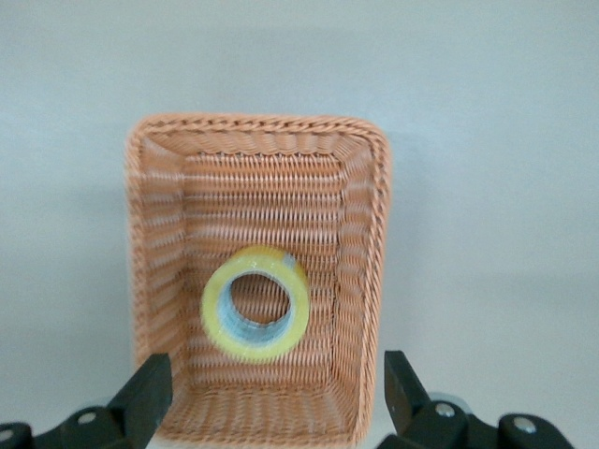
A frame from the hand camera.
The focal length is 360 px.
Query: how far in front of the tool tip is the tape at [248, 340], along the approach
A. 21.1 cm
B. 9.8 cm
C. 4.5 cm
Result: A. 21.1 cm
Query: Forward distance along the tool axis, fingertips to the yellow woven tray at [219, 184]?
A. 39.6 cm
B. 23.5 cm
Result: B. 23.5 cm
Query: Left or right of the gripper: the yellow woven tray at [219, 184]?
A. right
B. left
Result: B. left
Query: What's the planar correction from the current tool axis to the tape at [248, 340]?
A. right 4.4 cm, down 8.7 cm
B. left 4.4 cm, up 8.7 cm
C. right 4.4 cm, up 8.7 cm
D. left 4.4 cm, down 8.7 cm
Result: D. left 4.4 cm, down 8.7 cm
